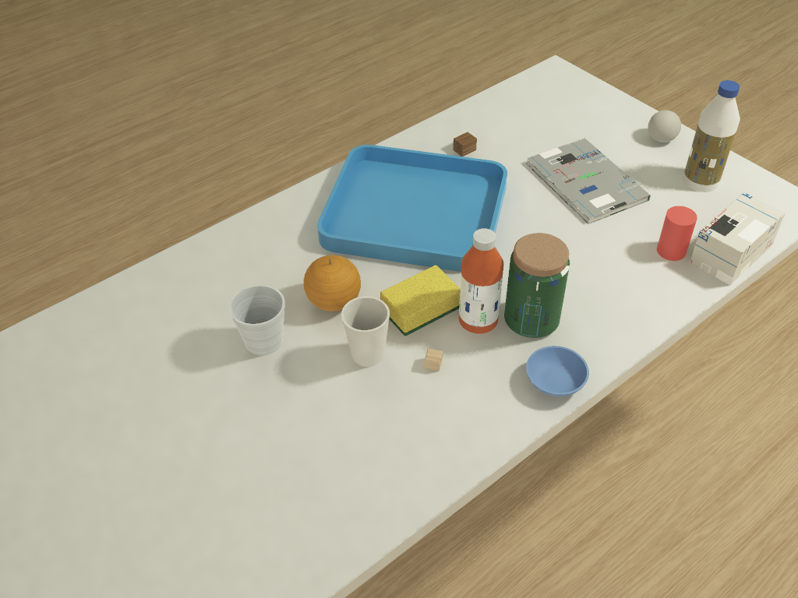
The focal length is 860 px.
Query: Length of the straight line joining the tray at pixel column 411, row 205 and the bottle at pixel column 713, row 139, in m?
Result: Approximately 0.50 m.
Query: What depth does the camera see the book at pixel column 587, row 181 at, in m?
Result: Approximately 1.45 m.
Query: For the spot at column 383, row 131 and the block at pixel column 464, row 144, whose distance to the camera is larger?
Result: The spot at column 383, row 131.
Query: What's the camera depth reading for the tray at pixel column 411, row 205, in m?
Result: Approximately 1.43 m.
Query: What's the camera's distance to the spot at column 407, row 539, in m?
Result: Approximately 1.02 m.
Query: How far into the scene is the bottle at pixel column 713, row 139, counting from the camera, in m?
Result: Approximately 1.37 m.
